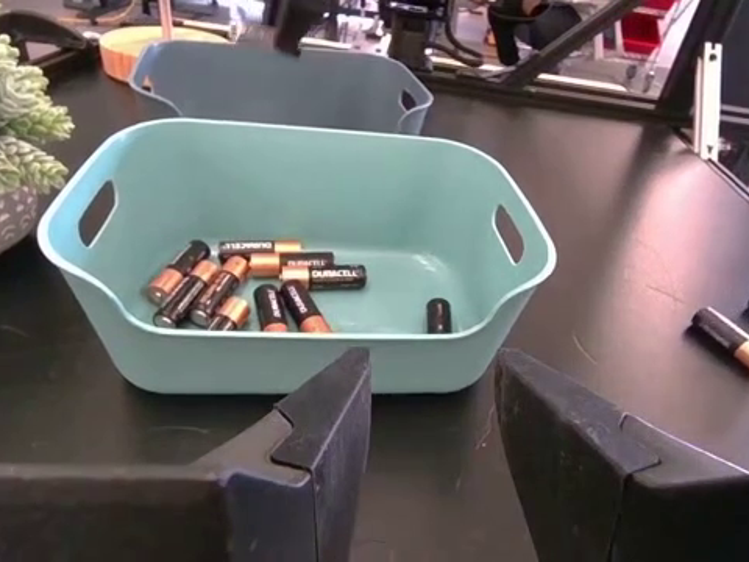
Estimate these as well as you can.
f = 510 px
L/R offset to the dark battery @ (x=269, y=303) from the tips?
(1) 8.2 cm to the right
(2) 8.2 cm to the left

(2)

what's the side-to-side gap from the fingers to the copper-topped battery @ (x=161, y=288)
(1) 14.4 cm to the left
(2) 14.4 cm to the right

(1)

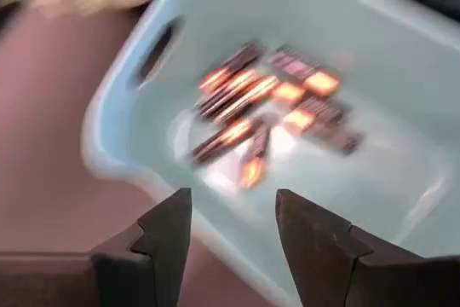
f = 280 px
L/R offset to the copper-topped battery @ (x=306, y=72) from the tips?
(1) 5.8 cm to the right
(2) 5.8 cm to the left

(1)

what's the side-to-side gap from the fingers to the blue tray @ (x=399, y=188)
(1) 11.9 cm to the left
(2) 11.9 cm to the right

(2)

